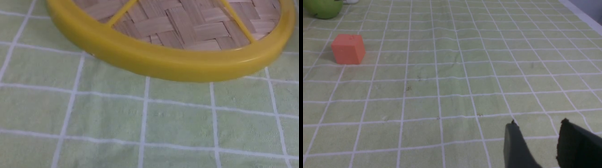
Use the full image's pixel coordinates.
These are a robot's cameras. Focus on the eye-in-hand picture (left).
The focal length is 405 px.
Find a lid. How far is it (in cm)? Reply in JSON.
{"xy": [182, 18], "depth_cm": 30.3}
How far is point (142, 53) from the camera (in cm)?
27.8
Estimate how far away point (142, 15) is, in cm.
29.6
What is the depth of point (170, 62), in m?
0.28
